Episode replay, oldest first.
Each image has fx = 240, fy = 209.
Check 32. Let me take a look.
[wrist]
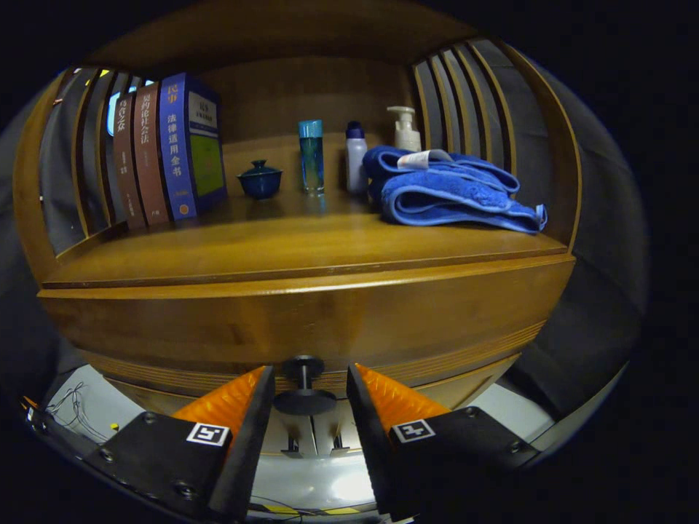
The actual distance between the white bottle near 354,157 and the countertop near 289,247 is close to 10.0 in.
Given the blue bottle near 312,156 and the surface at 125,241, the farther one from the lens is the blue bottle near 312,156.
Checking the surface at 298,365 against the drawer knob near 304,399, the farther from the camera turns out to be the surface at 298,365.
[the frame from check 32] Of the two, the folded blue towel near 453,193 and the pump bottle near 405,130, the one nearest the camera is the folded blue towel.
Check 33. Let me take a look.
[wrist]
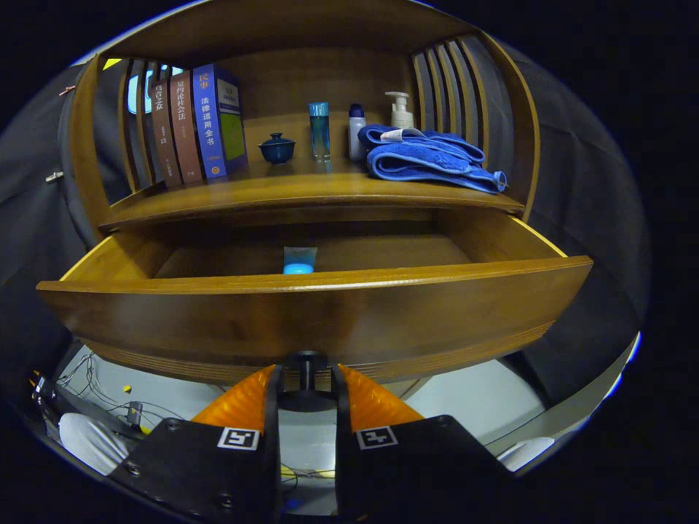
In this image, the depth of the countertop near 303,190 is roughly 9.0 in.
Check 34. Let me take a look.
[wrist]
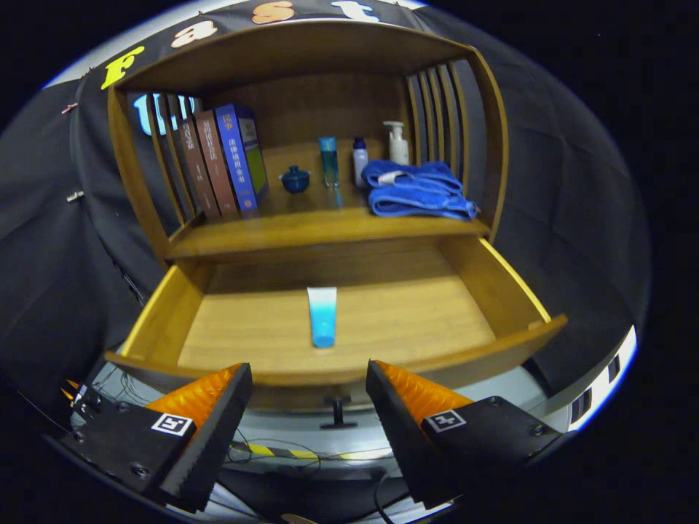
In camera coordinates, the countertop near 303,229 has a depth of 14.3 in.
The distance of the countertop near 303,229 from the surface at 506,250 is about 34.9 in.
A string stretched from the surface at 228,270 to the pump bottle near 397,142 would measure 19.5 in.
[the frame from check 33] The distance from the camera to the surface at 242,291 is 4.1 in.
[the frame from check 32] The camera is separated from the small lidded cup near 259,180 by 12.1 in.
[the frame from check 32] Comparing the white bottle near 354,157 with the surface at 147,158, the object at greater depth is the white bottle near 354,157.
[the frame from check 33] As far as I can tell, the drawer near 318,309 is 4.5 in from the camera.
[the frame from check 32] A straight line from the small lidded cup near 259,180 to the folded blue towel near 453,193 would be 10.2 in long.
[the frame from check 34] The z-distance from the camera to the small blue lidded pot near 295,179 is 19.1 in.
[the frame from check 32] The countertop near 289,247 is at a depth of 6.0 in.
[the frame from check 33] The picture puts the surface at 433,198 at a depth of 8.7 in.
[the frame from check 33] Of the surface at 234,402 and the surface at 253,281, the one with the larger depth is the surface at 253,281.
